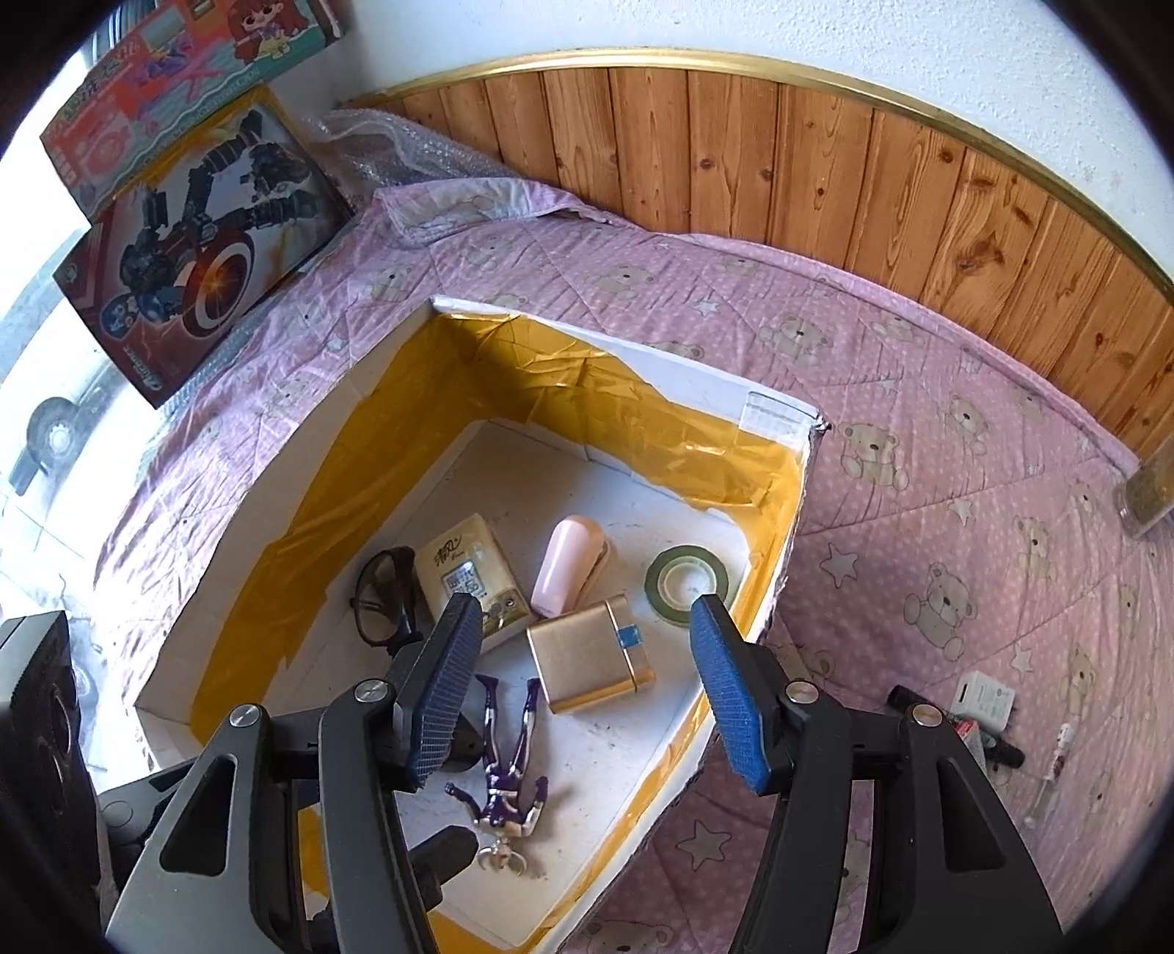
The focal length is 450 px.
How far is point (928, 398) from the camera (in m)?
0.31
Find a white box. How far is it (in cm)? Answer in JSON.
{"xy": [243, 514], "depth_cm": 18.5}
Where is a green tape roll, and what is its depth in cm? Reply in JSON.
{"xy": [687, 577], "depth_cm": 25.5}
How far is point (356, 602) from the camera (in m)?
0.26
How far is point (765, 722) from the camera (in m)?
0.07
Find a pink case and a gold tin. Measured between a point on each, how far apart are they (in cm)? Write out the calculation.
Pink case: at (569, 566), depth ≈ 23.7 cm
Gold tin: at (591, 654), depth ≈ 20.3 cm
Difference across the image ≈ 3.8 cm
Depth difference = 23.7 − 20.3 = 3.4 cm
Distance = √(difference across the image² + depth difference²) = √(3.8² + 3.4²) = 5.1 cm
